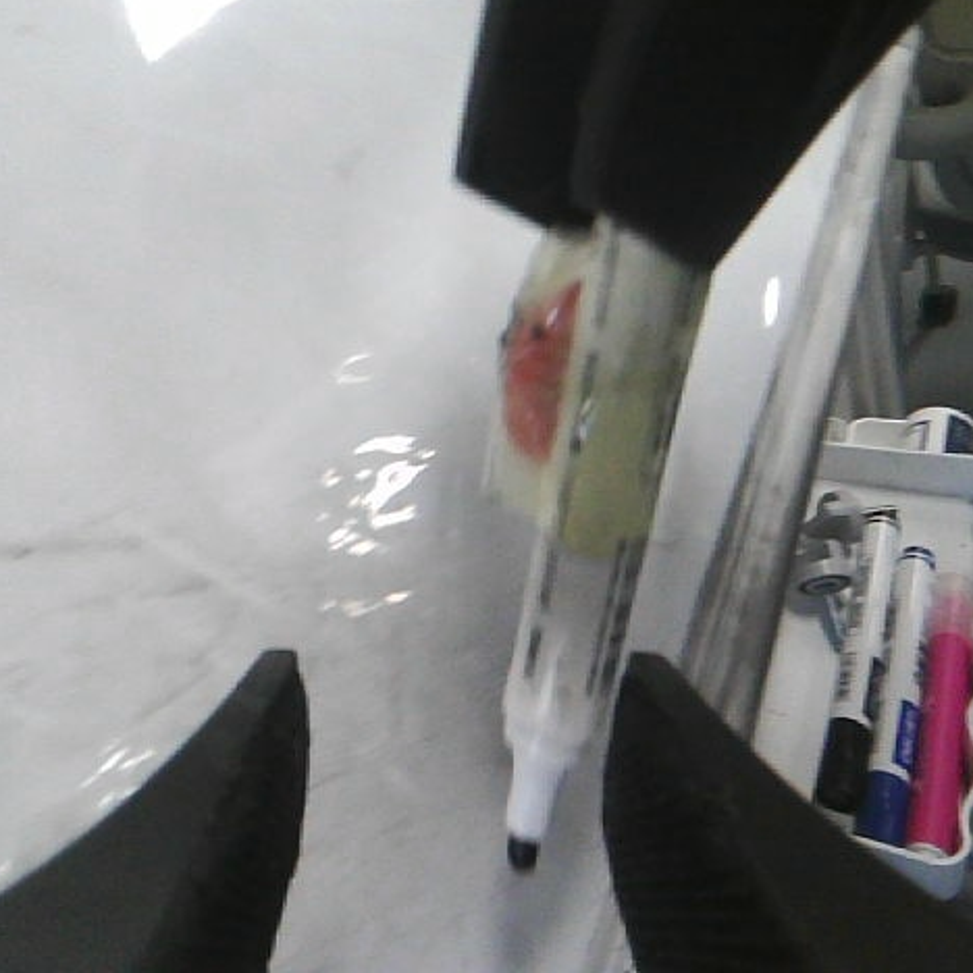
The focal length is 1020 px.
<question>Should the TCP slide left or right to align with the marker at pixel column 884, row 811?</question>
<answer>Right</answer>
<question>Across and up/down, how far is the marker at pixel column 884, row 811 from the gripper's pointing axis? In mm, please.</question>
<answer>Right: 156 mm, down: 186 mm</answer>
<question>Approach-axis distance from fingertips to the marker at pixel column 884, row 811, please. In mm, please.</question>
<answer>201 mm</answer>
